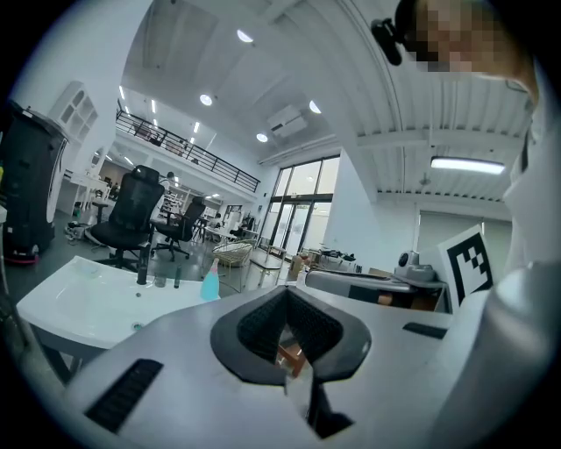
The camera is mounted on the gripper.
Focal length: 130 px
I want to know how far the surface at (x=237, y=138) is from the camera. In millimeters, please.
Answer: 5531 millimeters
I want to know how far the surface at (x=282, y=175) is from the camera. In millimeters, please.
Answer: 5988 millimeters
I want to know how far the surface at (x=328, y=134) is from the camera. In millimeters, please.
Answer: 4113 millimeters
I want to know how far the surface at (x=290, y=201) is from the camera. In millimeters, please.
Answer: 5124 millimeters
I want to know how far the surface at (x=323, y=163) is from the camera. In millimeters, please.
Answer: 4592 millimeters
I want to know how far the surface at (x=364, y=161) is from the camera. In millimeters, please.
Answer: 1779 millimeters
